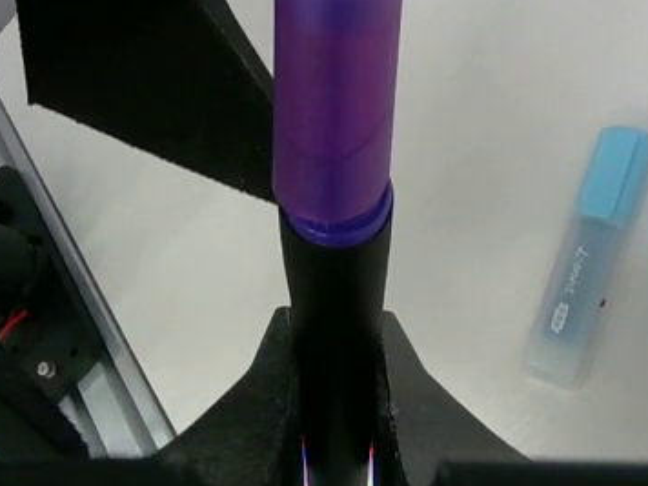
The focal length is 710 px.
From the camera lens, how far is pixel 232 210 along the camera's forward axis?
1.401ft

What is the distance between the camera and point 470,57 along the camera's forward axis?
0.376 metres

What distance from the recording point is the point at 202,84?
146mm

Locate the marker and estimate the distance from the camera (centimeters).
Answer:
[337, 277], 9.8 centimeters

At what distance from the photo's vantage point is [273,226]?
0.407 m

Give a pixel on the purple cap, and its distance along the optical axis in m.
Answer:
(339, 66), 0.080 m

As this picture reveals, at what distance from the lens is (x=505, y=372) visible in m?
0.312

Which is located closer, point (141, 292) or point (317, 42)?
point (317, 42)

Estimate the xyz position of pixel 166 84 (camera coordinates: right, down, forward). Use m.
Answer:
(-0.033, -0.033, 0.150)

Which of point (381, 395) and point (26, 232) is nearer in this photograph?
point (381, 395)

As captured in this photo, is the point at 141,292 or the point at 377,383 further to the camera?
the point at 141,292

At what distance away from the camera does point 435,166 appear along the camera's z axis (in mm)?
364

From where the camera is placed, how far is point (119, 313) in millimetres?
446

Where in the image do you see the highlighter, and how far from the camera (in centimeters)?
(590, 261), 29.8 centimeters

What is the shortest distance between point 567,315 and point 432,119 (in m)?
0.132

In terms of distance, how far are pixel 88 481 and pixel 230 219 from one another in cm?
39.4

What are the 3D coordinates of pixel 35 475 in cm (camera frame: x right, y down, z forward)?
(-1.4, 1.2, 3.6)

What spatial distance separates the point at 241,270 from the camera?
408 millimetres

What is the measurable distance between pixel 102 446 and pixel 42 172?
22.5 cm
